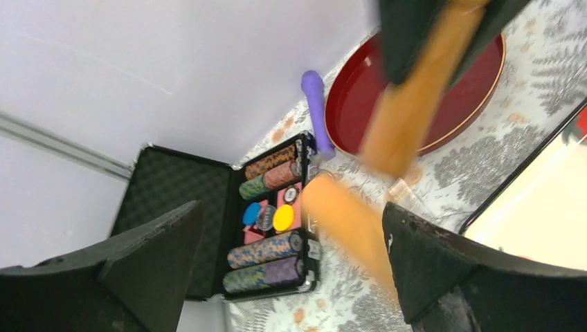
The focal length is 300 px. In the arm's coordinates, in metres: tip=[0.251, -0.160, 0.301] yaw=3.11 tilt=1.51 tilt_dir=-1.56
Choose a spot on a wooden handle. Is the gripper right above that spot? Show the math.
Wooden handle: pixel (406, 107)
Where the gripper would land: (344, 238)
Gap right in the picture ≈ 0.065 m
Gap up in the picture ≈ 0.032 m
Picture right, in the arm's axes = (cos(yaw), sin(yaw)) = (cos(3.11), sin(3.11)) = (-1.000, 0.032)
Picture up, in the arm's axes = (-sin(yaw), cos(yaw)) = (-0.032, -1.000)
Move = gap right * picture right + gap up * picture up = 0.065 * (-1.000, 0.032) + 0.032 * (-0.032, -1.000) = (-0.066, -0.030) m
Target = tip + move = (0.251, -0.160) + (-0.066, -0.030) = (0.185, -0.190) m
Length of the move = sqrt((-0.066)^2 + (-0.030)^2) = 0.072 m
Lined up (within 0.02 m)? 0.072 >= 0.02, so no
